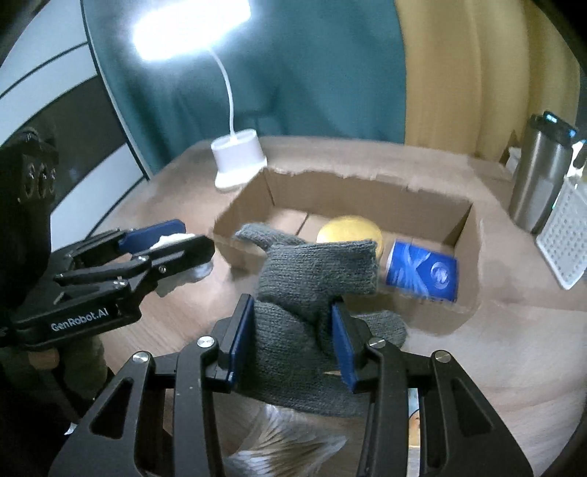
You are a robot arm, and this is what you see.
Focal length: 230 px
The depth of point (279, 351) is ten centimetres.
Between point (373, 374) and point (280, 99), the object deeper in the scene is point (280, 99).
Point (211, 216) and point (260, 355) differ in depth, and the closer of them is point (260, 355).
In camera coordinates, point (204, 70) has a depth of forty-two centimetres.
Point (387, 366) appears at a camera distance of six centimetres.
